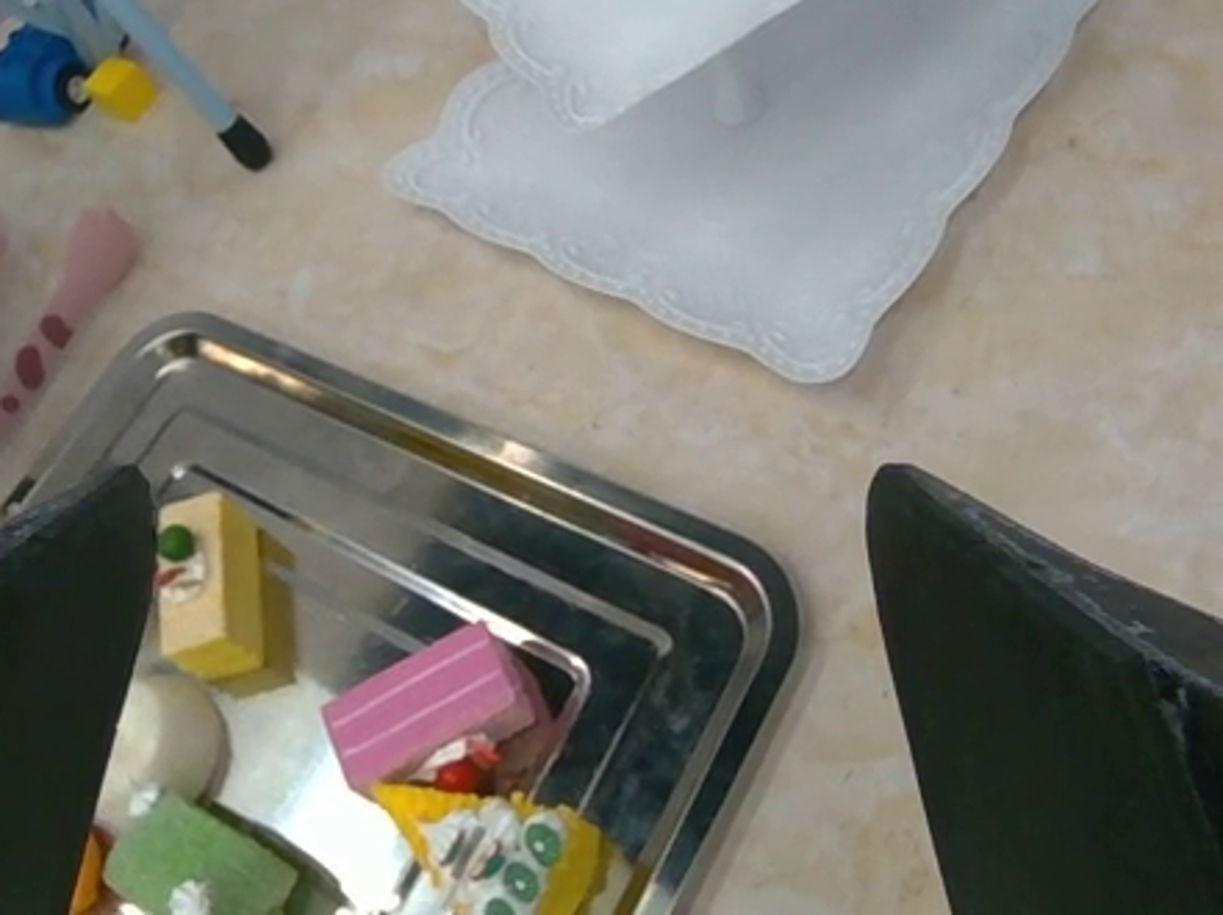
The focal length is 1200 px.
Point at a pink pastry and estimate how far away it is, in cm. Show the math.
Position in the image: (456, 694)
Edges: (334, 743), (522, 668)
Size in pixels = √((522 − 334)² + (743 − 668)²) = 202 px
Physical size ≈ 6.9 cm
Depth = focal length × physical size ÷ size in pixels = 1200 × 6.9 ÷ 202 = 41.0 cm
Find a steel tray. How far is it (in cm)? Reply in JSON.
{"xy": [439, 528], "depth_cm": 47.7}
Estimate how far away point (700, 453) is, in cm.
46.1
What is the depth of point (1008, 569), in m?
0.108
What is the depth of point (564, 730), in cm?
41.6
